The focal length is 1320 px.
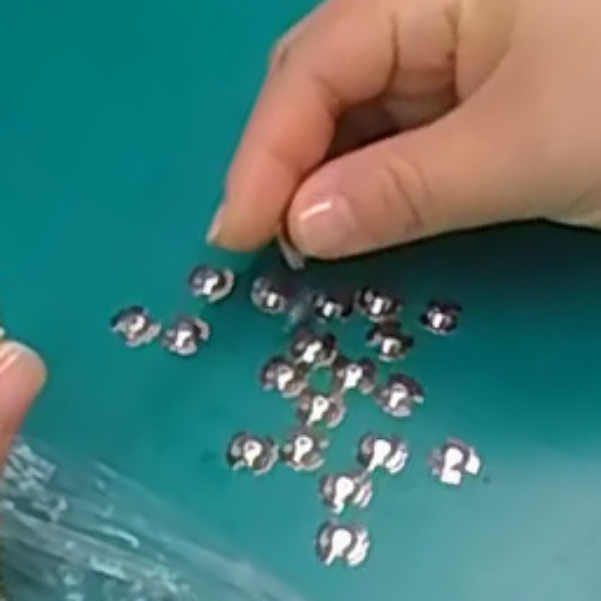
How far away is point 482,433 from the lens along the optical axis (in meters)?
0.280

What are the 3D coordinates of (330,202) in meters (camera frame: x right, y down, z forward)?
(0.006, -0.020, 0.275)

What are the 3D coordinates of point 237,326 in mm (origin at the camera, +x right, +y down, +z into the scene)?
(-14, 6, 297)

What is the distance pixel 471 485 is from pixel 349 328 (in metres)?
0.047

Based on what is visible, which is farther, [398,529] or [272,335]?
[272,335]

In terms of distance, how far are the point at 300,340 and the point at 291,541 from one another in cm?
4.9

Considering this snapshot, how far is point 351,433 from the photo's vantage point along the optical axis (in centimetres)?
27.8

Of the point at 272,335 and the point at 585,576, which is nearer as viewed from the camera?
the point at 585,576

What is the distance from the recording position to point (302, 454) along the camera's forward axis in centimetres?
27.6

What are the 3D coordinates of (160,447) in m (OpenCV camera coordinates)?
(-0.029, 0.030, 0.276)

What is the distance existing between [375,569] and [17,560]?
0.224 ft

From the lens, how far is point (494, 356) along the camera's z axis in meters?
0.294

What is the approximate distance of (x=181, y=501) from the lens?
0.872ft

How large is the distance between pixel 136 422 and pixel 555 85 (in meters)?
0.111

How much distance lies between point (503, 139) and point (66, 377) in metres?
0.105

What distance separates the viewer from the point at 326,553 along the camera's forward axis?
0.855 ft

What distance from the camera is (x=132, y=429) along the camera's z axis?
278mm

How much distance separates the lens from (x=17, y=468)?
0.262 m

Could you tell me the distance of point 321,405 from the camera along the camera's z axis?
0.284 meters
